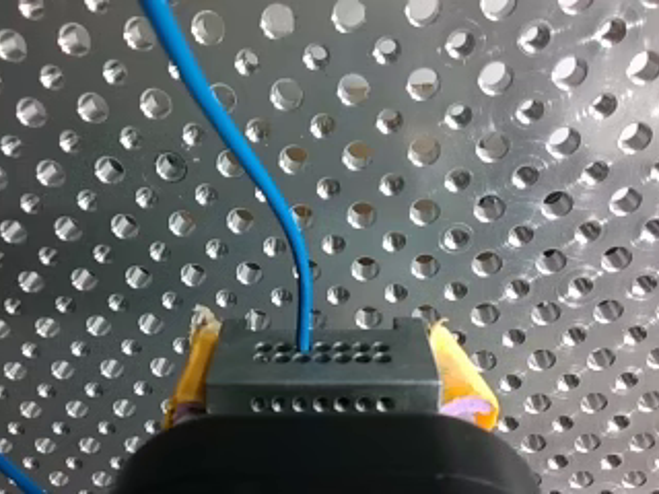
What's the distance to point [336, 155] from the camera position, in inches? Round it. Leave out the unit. 8
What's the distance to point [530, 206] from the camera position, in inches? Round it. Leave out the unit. 8
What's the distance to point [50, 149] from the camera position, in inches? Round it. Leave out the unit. 8
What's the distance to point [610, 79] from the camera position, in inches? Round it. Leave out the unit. 7
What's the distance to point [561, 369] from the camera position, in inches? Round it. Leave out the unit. 9
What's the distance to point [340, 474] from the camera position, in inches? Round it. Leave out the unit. 3
